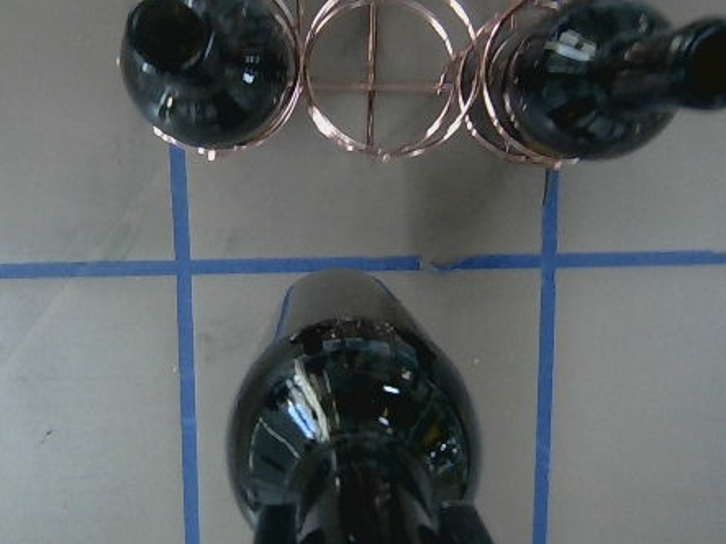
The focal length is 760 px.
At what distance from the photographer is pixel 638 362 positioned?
517 millimetres

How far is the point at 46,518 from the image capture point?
499mm

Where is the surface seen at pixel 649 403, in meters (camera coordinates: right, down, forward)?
(0.192, 0.089, 0.522)

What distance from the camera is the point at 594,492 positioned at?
1.733 feet

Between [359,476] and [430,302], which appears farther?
[430,302]

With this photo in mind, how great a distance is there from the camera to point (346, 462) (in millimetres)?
167

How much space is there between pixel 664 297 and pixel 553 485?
14.7 centimetres

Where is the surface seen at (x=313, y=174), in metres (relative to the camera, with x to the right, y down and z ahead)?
(-0.031, -0.062, 0.480)

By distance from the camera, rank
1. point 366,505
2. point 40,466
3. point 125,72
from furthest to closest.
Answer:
point 40,466 > point 125,72 > point 366,505

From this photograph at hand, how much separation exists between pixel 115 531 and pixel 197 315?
0.526 ft

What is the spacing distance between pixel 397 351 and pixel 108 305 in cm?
32.5

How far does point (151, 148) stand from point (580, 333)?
11.96 inches

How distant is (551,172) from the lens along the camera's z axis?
49.3 cm

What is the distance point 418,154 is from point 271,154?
94 millimetres

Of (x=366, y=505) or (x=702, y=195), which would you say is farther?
(x=702, y=195)

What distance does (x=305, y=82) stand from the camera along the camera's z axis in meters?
0.46

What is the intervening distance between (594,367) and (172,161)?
307 millimetres

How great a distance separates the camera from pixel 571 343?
0.51 m

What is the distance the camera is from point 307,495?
0.528 ft

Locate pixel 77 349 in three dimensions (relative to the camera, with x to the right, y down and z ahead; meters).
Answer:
(-0.186, 0.051, 0.484)

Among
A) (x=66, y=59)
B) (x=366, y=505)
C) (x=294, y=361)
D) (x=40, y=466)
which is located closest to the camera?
(x=366, y=505)

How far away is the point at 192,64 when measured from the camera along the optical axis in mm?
223
